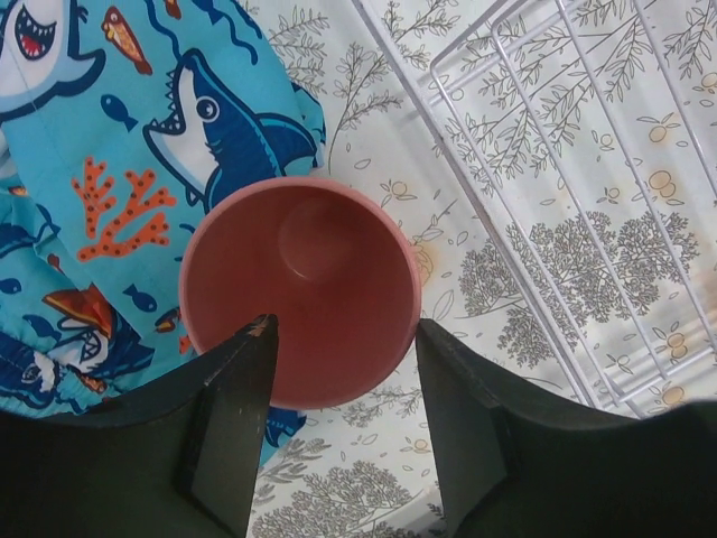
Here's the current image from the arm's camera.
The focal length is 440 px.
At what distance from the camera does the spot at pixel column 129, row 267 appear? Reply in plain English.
Seen from the camera, the spot at pixel column 129, row 267 lies at a depth of 0.186 m.
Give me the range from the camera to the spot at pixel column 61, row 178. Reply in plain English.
The spot at pixel column 61, row 178 appears at a camera distance of 0.175 m.
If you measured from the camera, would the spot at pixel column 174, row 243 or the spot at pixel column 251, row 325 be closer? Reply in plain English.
In the comparison between the spot at pixel column 174, row 243 and the spot at pixel column 251, row 325, the closer to the camera is the spot at pixel column 251, row 325.
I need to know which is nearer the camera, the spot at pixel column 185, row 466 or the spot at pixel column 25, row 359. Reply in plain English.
Between the spot at pixel column 185, row 466 and the spot at pixel column 25, row 359, the one that comes first in depth is the spot at pixel column 185, row 466.
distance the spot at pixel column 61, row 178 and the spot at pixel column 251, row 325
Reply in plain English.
Between the spot at pixel column 61, row 178 and the spot at pixel column 251, row 325, the distance is 0.110 m.
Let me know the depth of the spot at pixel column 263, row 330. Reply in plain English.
The spot at pixel column 263, row 330 appears at a camera distance of 0.129 m.
